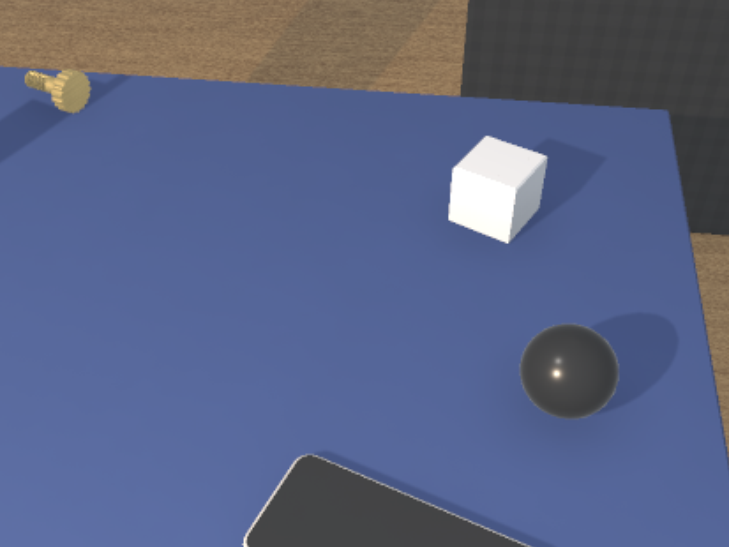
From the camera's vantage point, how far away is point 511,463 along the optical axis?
532mm

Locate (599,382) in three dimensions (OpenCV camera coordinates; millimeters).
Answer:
(133, 62, 521)

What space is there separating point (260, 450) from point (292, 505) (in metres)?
0.049

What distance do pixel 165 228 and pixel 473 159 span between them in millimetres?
241

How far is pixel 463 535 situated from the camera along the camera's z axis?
48.6cm

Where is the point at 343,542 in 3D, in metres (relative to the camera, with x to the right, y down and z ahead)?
(-0.011, 0.144, 0.482)

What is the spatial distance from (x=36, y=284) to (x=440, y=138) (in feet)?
1.169

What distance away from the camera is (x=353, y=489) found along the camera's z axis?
507mm

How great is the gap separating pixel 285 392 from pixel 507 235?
8.36 inches

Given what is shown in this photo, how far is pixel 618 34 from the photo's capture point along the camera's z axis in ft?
5.304

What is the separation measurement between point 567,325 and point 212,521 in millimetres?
235

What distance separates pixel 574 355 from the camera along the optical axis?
1.710ft

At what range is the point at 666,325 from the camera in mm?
615

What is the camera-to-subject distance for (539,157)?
0.671 meters

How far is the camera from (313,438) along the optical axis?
21.38 inches

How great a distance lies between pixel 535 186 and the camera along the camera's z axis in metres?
0.677

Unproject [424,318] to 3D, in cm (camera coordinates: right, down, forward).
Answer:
(4.1, 3.1, 61.9)
